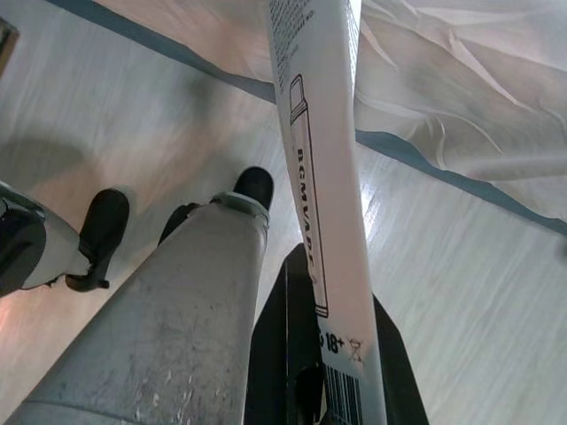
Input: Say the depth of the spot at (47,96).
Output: around 60.6 cm
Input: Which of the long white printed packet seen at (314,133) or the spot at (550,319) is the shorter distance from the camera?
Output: the long white printed packet seen at (314,133)
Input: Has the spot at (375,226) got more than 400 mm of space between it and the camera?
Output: yes
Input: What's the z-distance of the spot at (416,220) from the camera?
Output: around 64.1 cm
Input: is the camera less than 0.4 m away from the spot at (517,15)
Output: yes
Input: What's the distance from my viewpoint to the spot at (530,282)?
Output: around 66.4 cm
